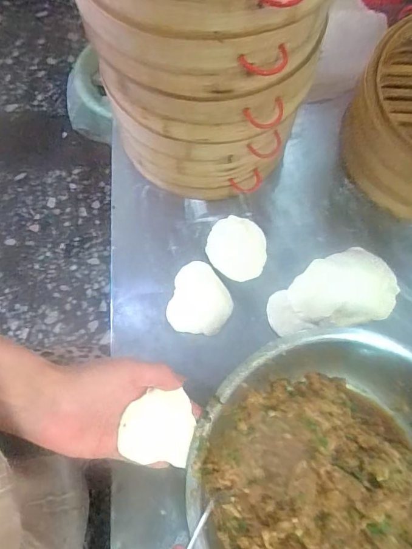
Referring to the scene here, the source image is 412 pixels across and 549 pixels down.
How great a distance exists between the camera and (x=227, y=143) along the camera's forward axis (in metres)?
0.412

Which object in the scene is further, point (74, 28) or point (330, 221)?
point (74, 28)

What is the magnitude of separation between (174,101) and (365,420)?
364 millimetres

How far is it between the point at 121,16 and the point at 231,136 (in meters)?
0.144

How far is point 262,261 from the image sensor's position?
50.0cm

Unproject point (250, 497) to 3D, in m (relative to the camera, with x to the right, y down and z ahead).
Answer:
(0.043, 0.216, 0.403)

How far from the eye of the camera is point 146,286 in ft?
1.595

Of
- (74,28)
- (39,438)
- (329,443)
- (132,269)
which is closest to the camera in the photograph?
(39,438)

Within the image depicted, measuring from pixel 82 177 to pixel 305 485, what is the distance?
1310mm

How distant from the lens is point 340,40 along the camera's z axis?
0.578 m

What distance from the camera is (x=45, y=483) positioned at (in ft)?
1.109

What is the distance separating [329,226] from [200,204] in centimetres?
16.3

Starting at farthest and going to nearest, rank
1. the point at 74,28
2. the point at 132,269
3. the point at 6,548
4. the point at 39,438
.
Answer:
the point at 74,28
the point at 132,269
the point at 39,438
the point at 6,548

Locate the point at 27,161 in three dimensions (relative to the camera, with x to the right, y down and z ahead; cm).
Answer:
(-64.9, -40.9, 151.3)

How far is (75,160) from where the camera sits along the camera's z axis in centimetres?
147.5

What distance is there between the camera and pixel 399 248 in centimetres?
50.8

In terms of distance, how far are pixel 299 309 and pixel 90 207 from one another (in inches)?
43.45

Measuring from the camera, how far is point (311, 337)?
0.396 metres

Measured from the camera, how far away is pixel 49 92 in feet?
5.123

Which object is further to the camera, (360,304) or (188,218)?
(188,218)

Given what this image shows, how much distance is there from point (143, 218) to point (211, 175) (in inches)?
4.31

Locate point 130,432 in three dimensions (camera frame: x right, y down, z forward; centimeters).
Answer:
(-6.2, 13.0, 34.3)
